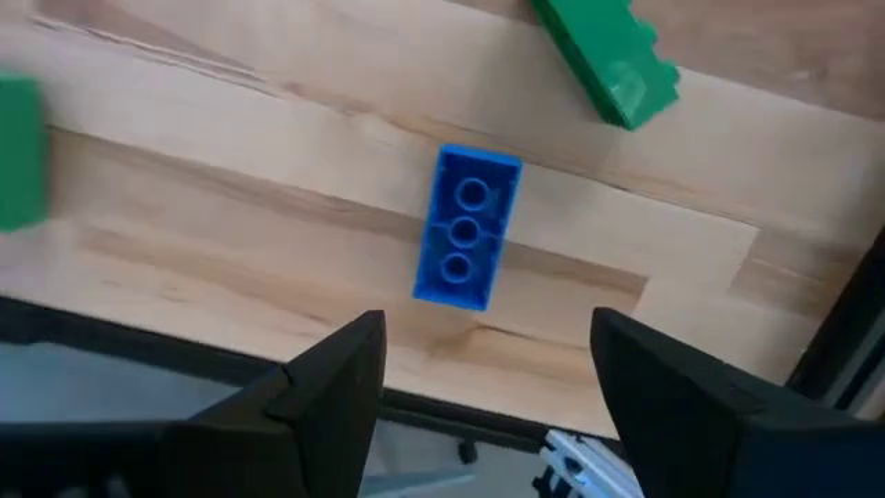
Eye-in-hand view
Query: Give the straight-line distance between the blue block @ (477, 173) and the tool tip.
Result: 8.2 centimetres.
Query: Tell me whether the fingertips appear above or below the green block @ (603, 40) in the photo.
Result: Below.
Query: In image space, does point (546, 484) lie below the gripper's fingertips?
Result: Yes.
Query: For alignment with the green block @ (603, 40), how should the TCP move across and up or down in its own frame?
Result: Right 4.0 centimetres, then up 6.9 centimetres.
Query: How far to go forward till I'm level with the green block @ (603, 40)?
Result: 6.9 centimetres.
